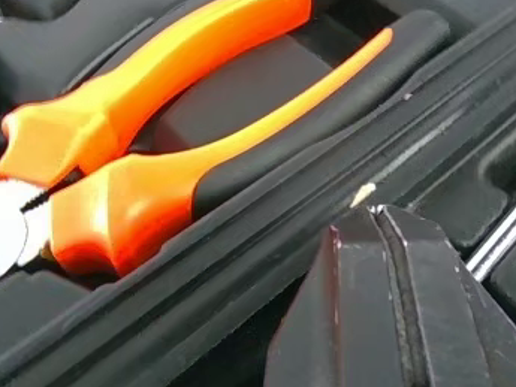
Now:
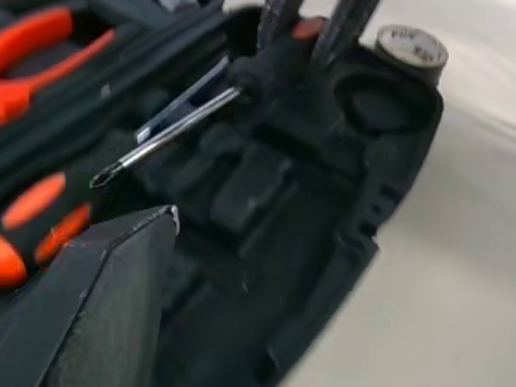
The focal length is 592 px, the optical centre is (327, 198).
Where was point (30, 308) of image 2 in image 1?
on the gripper
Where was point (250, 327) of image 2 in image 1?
out of view
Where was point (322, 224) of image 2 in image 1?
out of view
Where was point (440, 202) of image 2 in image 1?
out of view
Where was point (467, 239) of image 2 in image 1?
out of view
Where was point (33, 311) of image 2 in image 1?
on the gripper
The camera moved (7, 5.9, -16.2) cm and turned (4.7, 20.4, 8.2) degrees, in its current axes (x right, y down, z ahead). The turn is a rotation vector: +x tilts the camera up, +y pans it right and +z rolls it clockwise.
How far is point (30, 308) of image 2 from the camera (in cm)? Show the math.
Match in image 1: it moves with the camera, so can't triangulate
Estimated depth ≈ 6.7 cm
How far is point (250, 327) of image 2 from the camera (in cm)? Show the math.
Match in image 1: out of view, so can't triangulate
Estimated depth ≈ 21.6 cm
